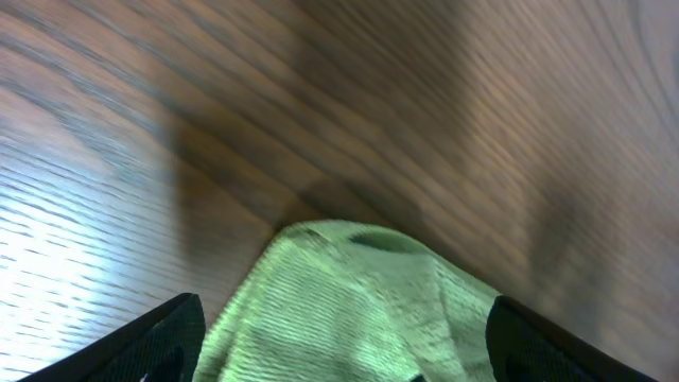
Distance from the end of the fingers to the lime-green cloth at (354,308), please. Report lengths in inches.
My estimate: 3.1 inches.
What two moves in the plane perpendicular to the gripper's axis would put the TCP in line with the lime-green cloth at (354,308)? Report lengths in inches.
Move 0.3 inches right and 2.1 inches down.
